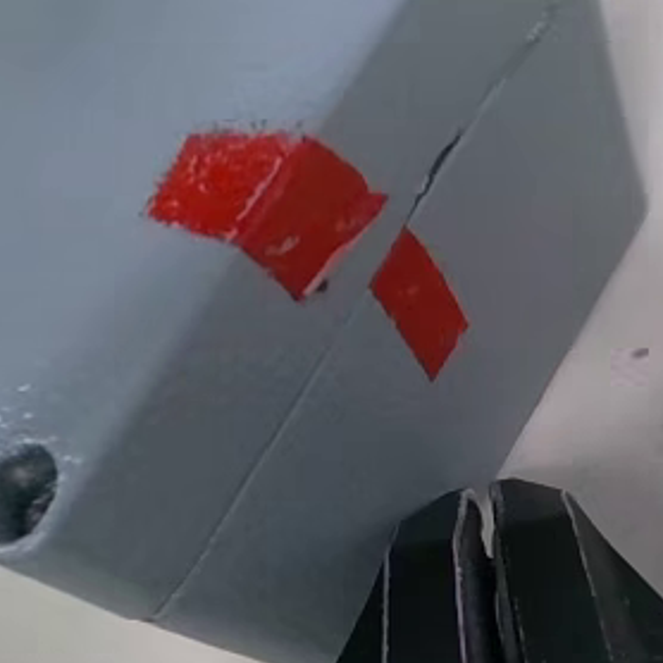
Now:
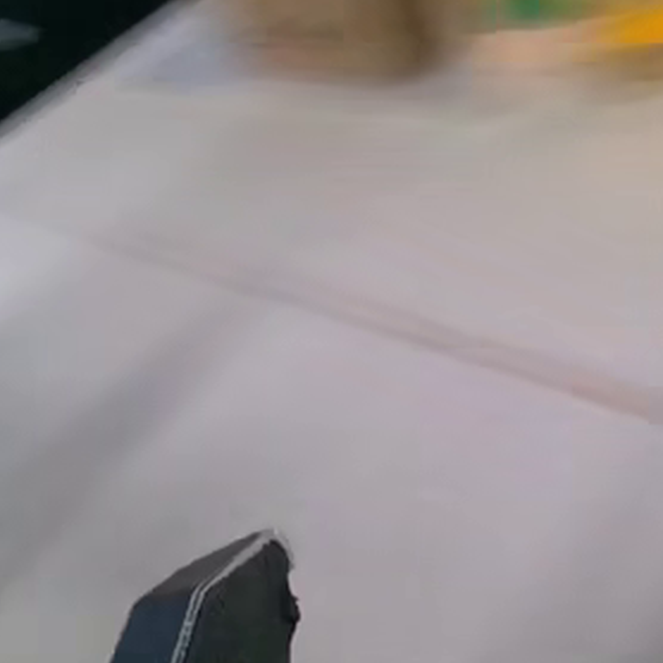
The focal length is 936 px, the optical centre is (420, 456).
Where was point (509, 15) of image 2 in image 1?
out of view
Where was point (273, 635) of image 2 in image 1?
on the gripper
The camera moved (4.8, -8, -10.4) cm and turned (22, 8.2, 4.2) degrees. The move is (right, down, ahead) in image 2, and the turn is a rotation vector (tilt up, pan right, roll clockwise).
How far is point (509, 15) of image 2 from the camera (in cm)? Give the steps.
Same point in image 1: out of view, so can't triangulate
Estimated depth ≈ 46.0 cm
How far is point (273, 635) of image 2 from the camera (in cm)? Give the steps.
Same point in image 1: it moves with the camera, so can't triangulate
Estimated depth ≈ 9.6 cm
